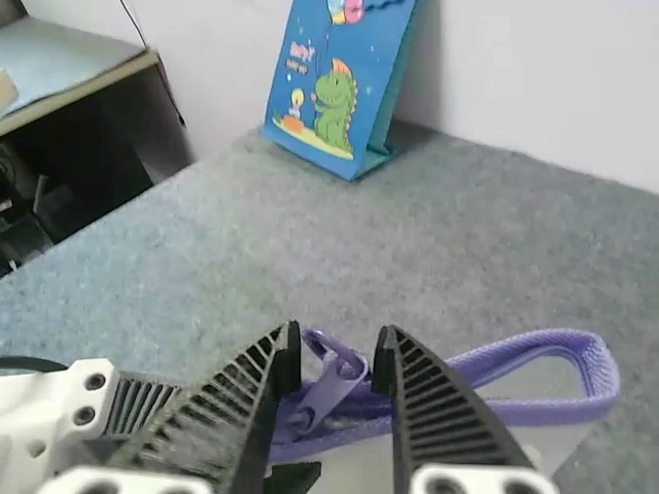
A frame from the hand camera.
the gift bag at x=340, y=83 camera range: 571 mm
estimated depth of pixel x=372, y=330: 402 mm
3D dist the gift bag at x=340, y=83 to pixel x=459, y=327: 340 mm
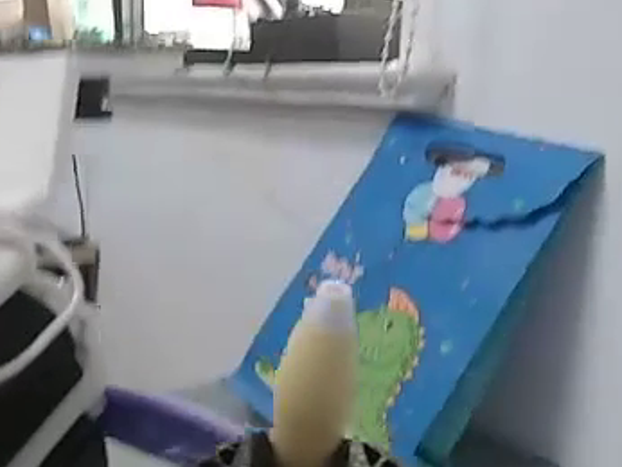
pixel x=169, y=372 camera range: 1080 mm
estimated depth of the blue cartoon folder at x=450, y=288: 524 mm
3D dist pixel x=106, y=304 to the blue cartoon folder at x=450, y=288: 838 mm
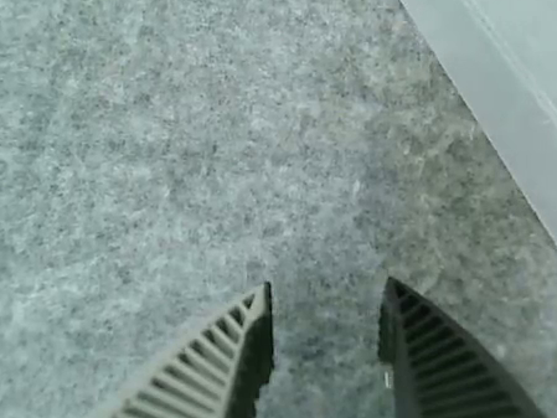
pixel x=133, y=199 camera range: 156 mm
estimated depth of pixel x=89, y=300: 148 mm
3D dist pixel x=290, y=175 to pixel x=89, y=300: 63 mm
